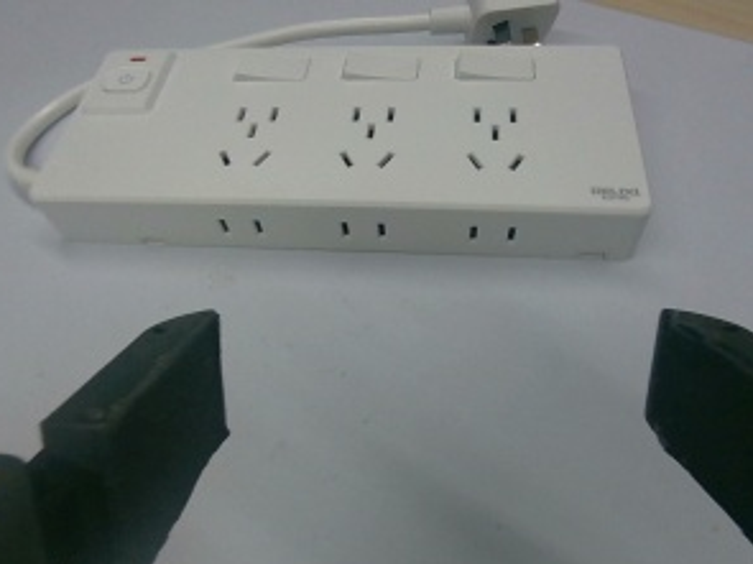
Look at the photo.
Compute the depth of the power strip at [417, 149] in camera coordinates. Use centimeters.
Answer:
roughly 19.2 cm
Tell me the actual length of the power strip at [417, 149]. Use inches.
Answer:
roughly 8.3 in
